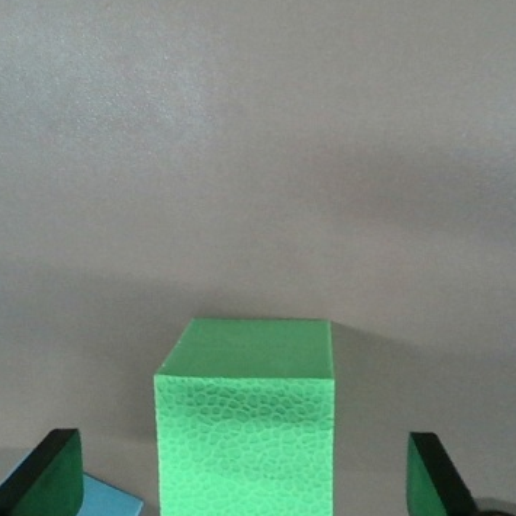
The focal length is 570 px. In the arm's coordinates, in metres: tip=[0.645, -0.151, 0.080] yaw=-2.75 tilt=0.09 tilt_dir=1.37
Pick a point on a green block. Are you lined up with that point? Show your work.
Green block: at (243, 387)
Where the gripper would land: (252, 426)
Error right in the image ~ -0.002 m
Error up in the image ~ 0.013 m
Image right, in the arm's axes = (cos(yaw), sin(yaw)) = (cos(-2.75), sin(-2.75)) = (-0.924, -0.382)
Image up, in the arm's axes = (-sin(yaw), cos(yaw)) = (0.382, -0.924)
Move = error right * image right + error up * image up = -0.002 * (-0.924, -0.382) + 0.013 * (0.382, -0.924) = (0.007, -0.011) m
New position = tip + move = (0.645, -0.151) + (0.007, -0.011) = (0.652, -0.162) m
Length of the move = sqrt(0.007**2 + (-0.011)**2) = 0.013 m
Lined up (within 0.02 m)? 0.013 < 0.02, so yes
